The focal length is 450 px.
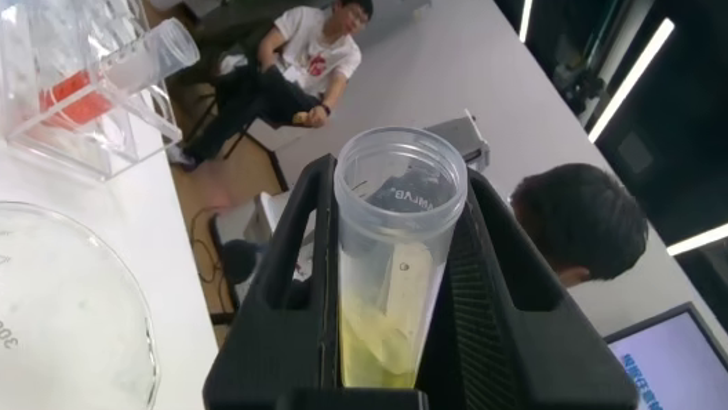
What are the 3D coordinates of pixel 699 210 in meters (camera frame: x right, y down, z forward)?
(3.765, 0.062, 5.031)

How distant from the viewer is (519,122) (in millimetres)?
3209

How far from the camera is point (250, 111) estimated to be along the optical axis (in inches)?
80.29

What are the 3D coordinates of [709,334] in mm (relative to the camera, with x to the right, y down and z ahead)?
(1797, 674, 2348)

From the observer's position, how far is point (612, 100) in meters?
5.434

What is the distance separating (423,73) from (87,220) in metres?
3.431

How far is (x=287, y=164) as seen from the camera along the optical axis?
3.605 m

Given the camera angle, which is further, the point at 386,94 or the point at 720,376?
the point at 386,94

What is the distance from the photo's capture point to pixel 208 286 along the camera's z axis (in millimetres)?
1842

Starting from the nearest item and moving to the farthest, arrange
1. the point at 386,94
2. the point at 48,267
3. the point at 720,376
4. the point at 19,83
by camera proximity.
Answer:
1. the point at 48,267
2. the point at 19,83
3. the point at 720,376
4. the point at 386,94

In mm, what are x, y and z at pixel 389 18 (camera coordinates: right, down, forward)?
(201, -1463, 3485)

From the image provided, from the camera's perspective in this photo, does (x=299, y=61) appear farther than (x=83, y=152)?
Yes

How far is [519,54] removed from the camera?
3369mm

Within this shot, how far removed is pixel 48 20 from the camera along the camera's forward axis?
0.333 m

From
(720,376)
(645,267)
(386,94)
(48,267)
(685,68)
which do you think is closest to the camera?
(48,267)

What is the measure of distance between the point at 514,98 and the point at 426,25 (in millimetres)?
975

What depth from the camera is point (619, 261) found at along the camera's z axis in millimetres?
723

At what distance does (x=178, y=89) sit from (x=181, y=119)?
256 mm

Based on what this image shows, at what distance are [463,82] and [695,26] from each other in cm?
231.2

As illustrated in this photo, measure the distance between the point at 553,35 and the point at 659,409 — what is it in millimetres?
4923

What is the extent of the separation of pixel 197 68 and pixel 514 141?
84.33 inches

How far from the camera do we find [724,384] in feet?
7.447

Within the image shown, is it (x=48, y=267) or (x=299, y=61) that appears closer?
(x=48, y=267)
